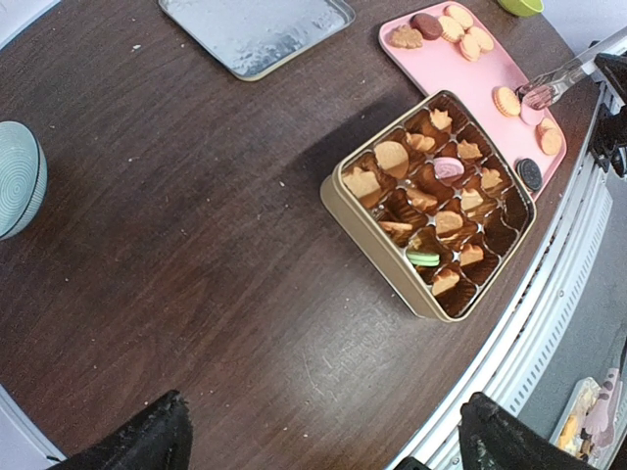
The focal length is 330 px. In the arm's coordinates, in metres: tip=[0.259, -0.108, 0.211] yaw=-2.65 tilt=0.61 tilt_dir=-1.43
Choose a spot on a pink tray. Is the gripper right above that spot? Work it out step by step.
Pink tray: at (436, 66)
Where the gripper would land: (272, 334)
Gap right in the image: about 0.200 m
Gap up in the image: about 0.329 m
Image right, in the arm's axes = (cos(yaw), sin(yaw)) = (cos(-2.65), sin(-2.65)) = (-0.882, -0.472)
Image up, in the arm's axes = (-sin(yaw), cos(yaw)) = (0.472, -0.882)
Move = gap right * image right + gap up * image up = 0.200 * (-0.882, -0.472) + 0.329 * (0.472, -0.882) = (-0.021, -0.385) m
Goal = tip + move = (0.259, -0.108) + (-0.021, -0.385) = (0.238, -0.493) m
Distance to move = sqrt((-0.021)^2 + (-0.385)^2) = 0.386 m
Lined up (within 0.02 m)? 0.386 >= 0.02, so no
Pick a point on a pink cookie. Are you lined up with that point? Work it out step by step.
Pink cookie: at (447, 166)
Where the gripper would land: (272, 334)
Gap right in the image: about 0.165 m
Gap up in the image: about 0.161 m
Image right, in the arm's axes = (cos(yaw), sin(yaw)) = (cos(-2.65), sin(-2.65)) = (-0.882, -0.472)
Image up, in the arm's axes = (-sin(yaw), cos(yaw)) = (0.472, -0.882)
Move = gap right * image right + gap up * image up = 0.165 * (-0.882, -0.472) + 0.161 * (0.472, -0.882) = (-0.070, -0.220) m
Goal = tip + move = (0.259, -0.108) + (-0.070, -0.220) = (0.189, -0.328) m
Distance to move = sqrt((-0.070)^2 + (-0.220)^2) = 0.231 m
Lined up (within 0.02 m)? 0.231 >= 0.02, so no
